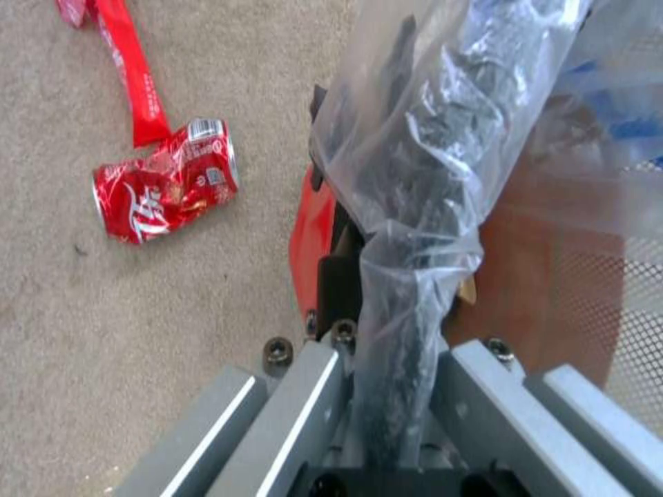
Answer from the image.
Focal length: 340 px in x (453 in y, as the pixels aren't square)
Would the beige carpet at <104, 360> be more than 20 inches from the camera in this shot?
no
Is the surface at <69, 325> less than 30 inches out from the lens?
yes
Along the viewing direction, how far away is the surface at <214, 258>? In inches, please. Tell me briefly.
Estimated at 14.0 inches.
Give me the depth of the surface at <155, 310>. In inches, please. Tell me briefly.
I'd estimate 13.3 inches.
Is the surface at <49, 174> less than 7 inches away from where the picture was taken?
no
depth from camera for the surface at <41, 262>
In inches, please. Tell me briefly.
The camera is 12.3 inches from the surface at <41, 262>.
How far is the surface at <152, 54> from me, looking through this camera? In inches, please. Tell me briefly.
About 13.6 inches from the camera.
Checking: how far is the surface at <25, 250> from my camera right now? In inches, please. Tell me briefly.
About 12.2 inches.
